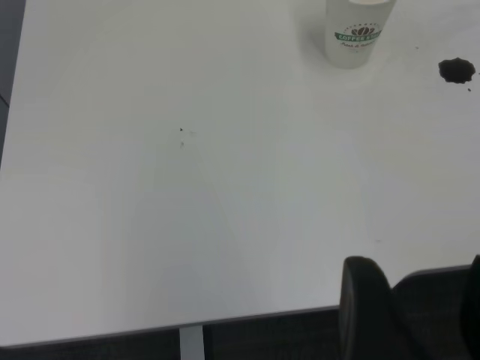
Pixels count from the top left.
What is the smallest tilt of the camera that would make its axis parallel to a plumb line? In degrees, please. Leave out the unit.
27
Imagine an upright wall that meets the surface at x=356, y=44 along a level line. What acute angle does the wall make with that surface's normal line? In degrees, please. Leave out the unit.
83
